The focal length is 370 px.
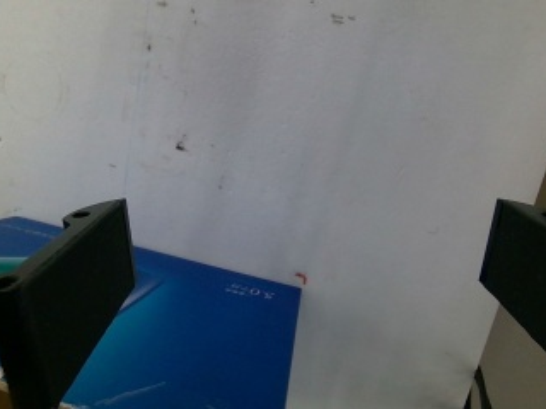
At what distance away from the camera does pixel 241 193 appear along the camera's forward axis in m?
0.28

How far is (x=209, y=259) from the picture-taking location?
11.52 inches

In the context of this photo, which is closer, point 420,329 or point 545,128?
point 545,128

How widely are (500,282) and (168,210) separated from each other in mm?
243

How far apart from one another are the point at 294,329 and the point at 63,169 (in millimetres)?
221

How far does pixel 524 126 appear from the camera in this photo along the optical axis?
249mm

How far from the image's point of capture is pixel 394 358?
0.29 metres

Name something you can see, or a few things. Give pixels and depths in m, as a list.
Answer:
- blue cardboard box (203, 339): 0.199 m

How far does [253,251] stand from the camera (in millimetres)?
287

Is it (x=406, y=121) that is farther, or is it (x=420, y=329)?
(x=420, y=329)

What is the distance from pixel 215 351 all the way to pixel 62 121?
0.22 metres

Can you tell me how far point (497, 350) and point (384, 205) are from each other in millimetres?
170

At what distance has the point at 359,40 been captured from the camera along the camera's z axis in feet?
0.83

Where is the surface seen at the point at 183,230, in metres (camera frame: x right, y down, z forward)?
(-0.070, 0.021, 0.292)

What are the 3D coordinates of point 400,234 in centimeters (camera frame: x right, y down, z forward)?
(9.3, 2.2, 27.1)

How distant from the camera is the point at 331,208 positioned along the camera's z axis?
0.900 feet

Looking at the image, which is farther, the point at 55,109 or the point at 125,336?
the point at 55,109

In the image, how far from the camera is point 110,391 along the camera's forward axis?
153 mm
